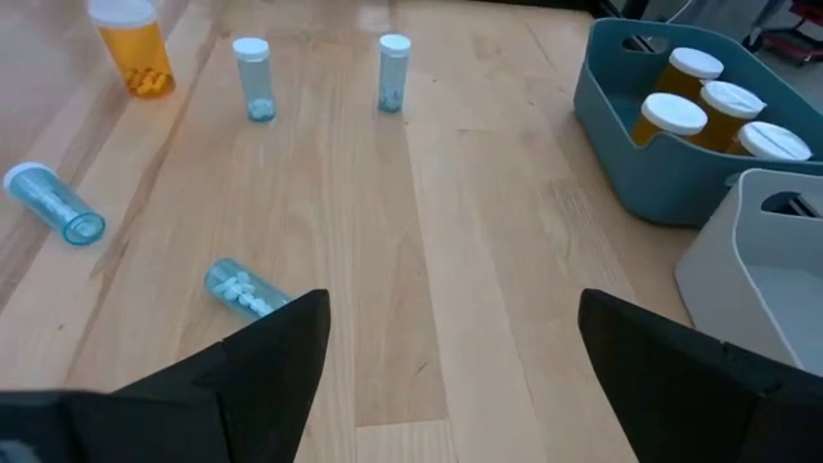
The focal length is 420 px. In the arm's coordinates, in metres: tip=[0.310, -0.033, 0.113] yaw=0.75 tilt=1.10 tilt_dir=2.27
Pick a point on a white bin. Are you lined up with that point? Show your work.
White bin: pixel (772, 275)
Where the gripper would land, going straight down: (408, 446)
Gap right in the image ≈ 0.264 m
Gap up in the image ≈ 0.119 m
Image right, in the arm's axes = (cos(yaw), sin(yaw)) = (cos(0.75), sin(0.75)) = (0.732, 0.682)
Image up, in the arm's axes = (-sin(yaw), cos(yaw)) = (-0.682, 0.732)
Move = gap right × image right + gap up × image up = 0.264 × (0.732, 0.682) + 0.119 × (-0.682, 0.732) = (0.112, 0.267) m
New position = tip + move = (0.310, -0.033) + (0.112, 0.267) = (0.422, 0.234) m
Length of the move = √(0.112² + 0.267²) = 0.290 m
Lined up (within 0.02 m)? 0.290 ≥ 0.02, so no
